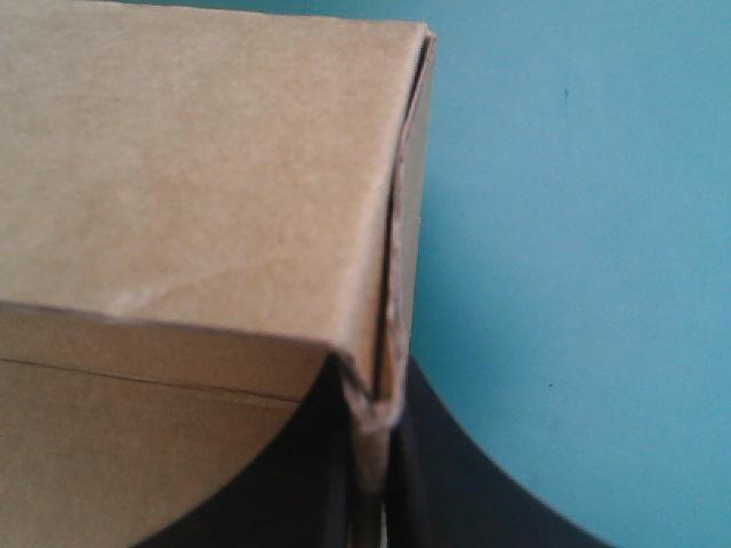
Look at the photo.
Question: The spot at pixel (633, 425) is how far from the camera?
Answer: 24.0 centimetres

Question: Please estimate how far the spot at pixel (644, 74) lies from the spot at pixel (332, 451).
Answer: 23.1 centimetres

Question: How far into the scene is the spot at pixel (470, 208), counting from the camera?
Answer: 25.5 centimetres

Question: The spot at pixel (644, 74) or the spot at pixel (332, 451): which one is farther away from the camera?
Answer: the spot at pixel (644, 74)

Question: Range to the spot at pixel (588, 378)?
Answer: 24.4 centimetres

Question: How far is the spot at pixel (588, 378) from the spot at pixel (633, 425)?
Answer: 2.6 centimetres

Question: Depth estimate for the spot at pixel (576, 367), please.
Answer: 24.5 centimetres

